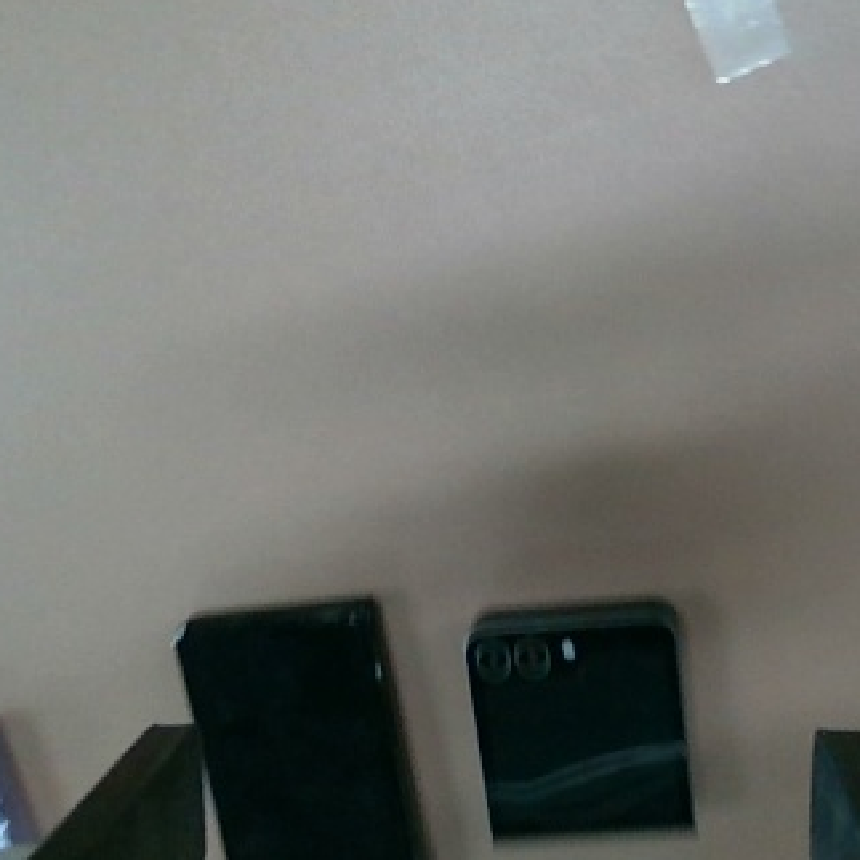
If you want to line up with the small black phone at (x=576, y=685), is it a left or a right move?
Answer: right
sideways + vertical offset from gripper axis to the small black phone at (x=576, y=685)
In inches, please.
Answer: right 0.4, then down 2.4
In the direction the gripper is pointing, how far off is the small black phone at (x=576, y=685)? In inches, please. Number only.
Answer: 6.9
